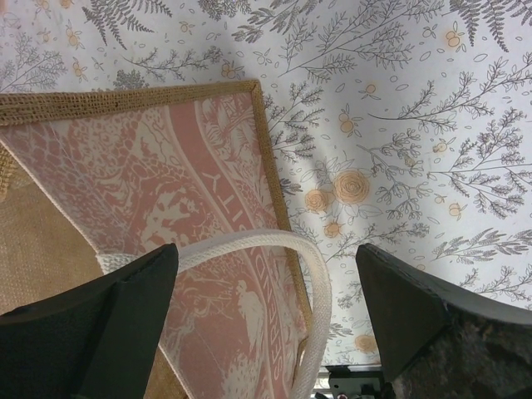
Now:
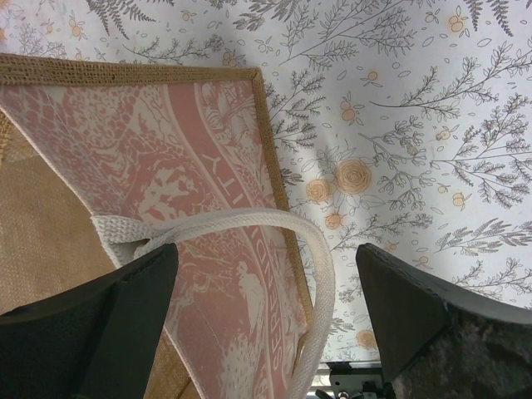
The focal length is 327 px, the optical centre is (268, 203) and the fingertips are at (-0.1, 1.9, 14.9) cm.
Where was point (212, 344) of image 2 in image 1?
[212, 368]
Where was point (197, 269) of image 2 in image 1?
[197, 293]
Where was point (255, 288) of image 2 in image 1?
[254, 305]
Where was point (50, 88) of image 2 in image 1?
[56, 123]
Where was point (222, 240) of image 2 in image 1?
[222, 260]
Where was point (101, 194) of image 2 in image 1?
[106, 228]
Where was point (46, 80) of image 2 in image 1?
[52, 115]
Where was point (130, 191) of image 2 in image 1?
[133, 220]
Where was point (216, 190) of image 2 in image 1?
[216, 209]
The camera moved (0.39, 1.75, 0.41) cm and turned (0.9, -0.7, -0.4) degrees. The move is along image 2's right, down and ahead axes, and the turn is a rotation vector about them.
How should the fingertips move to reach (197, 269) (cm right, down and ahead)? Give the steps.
Match in image 1: (197, 293)
Lens distortion: small
Corrected for the turn = (197, 293) rotated by (-0.9, 0.7, 0.4) degrees = (200, 298)
Parallax in y = 298 - 269 = 29 px
Pixels from centre = 298 - 203 = 95 px
Depth = (focal length * move down - pixels from centre * move ahead) / parallax = (327 * 1.75 - 95 * 0.41) / 29 = (572.25 - 38.95) / 29 = 533.3 / 29 = 18.4 cm
Right of the camera = (x - centre x) * depth / focal length = (197 - 268) * 18.4 / 327 = -4.0 cm
Down from the camera = (y - centre y) * depth / focal length = (269 - 203) * 18.4 / 327 = 3.7 cm
Offset = (right, down, depth) - fingertips = (-4.0, 3.7, 18.4) - (-0.1, 1.9, 14.9) = (-3.9, 1.8, 3.5) cm
Between the fingers? no
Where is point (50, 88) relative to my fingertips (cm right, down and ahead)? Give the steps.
Match in image 1: (56, 123)
Lens distortion: small
Corrected for the turn = (56, 123) rotated by (-0.9, 0.7, 0.4) degrees = (63, 128)
Parallax in y = 128 - 88 = 40 px
Pixels from centre = 128 - 203 = -75 px
Depth = (focal length * move down - pixels from centre * move ahead) / parallax = (327 * 1.75 - (-75) * 0.41) / 40 = (572.25 - (-30.75)) / 40 = 603 / 40 = 15.1 cm
Right of the camera ≈ -10.3 cm
Down from the camera ≈ -5.4 cm
Offset = (right, down, depth) - fingertips = (-10.3, -5.4, 15.1) - (-0.1, 1.9, 14.9) = (-10.2, -7.3, 0.2) cm
Between the fingers? no
